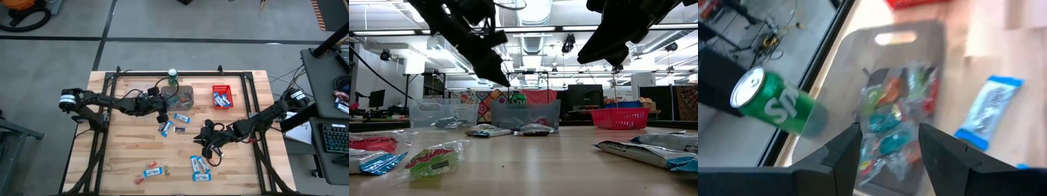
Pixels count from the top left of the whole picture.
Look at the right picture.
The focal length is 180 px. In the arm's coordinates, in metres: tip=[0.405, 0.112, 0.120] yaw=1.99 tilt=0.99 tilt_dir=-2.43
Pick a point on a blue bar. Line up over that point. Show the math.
Blue bar: pixel (989, 111)
Spot straight below the gripper: (926, 169)
Offset right in the image: about 0.078 m
Offset up in the image: about 0.050 m
Image right, in the arm's axes = (cos(yaw), sin(yaw)) = (cos(1.99), sin(1.99)) = (-0.407, 0.913)
Image up, in the arm's axes = (-sin(yaw), cos(yaw)) = (-0.913, -0.407)
Move = offset right * image right + offset up * image up = 0.078 * (-0.407, 0.913) + 0.050 * (-0.913, -0.407) = (-0.077, 0.051) m
New position = tip + move = (0.405, 0.112) + (-0.077, 0.051) = (0.328, 0.163) m
Length of the move = sqrt((-0.077)^2 + 0.051^2) = 0.092 m
Lined up before the move (within 0.02 m)? 0.092 >= 0.02, so no
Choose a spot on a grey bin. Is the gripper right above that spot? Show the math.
Grey bin: pixel (916, 44)
Spot straight below the gripper: (926, 169)
Offset right in the image: about 0.021 m, ignoring height (the point only appears left of the landing spot because of the viewpoint)
Offset up in the image: about 0.143 m
Image right, in the arm's axes = (cos(yaw), sin(yaw)) = (cos(1.99), sin(1.99)) = (-0.407, 0.913)
Image up, in the arm's axes = (-sin(yaw), cos(yaw)) = (-0.913, -0.407)
Move = offset right * image right + offset up * image up = 0.021 * (-0.407, 0.913) + 0.143 * (-0.913, -0.407) = (-0.139, -0.039) m
New position = tip + move = (0.405, 0.112) + (-0.139, -0.039) = (0.266, 0.073) m
Length of the move = sqrt((-0.139)^2 + (-0.039)^2) = 0.144 m
Lined up (within 0.02 m)? 0.144 >= 0.02, so no
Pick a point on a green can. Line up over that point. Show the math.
Green can: pixel (771, 106)
Spot straight below the gripper: (926, 169)
Offset right in the image: about -0.157 m
Offset up in the image: about 0.068 m
Image right, in the arm's axes = (cos(yaw), sin(yaw)) = (cos(1.99), sin(1.99)) = (-0.407, 0.913)
Image up, in the arm's axes = (-sin(yaw), cos(yaw)) = (-0.913, -0.407)
Move = offset right * image right + offset up * image up = -0.157 * (-0.407, 0.913) + 0.068 * (-0.913, -0.407) = (0.002, -0.171) m
New position = tip + move = (0.405, 0.112) + (0.002, -0.171) = (0.407, -0.059) m
Length of the move = sqrt(0.002^2 + (-0.171)^2) = 0.171 m
Lined up before the move (within 0.02 m)? 0.171 >= 0.02, so no
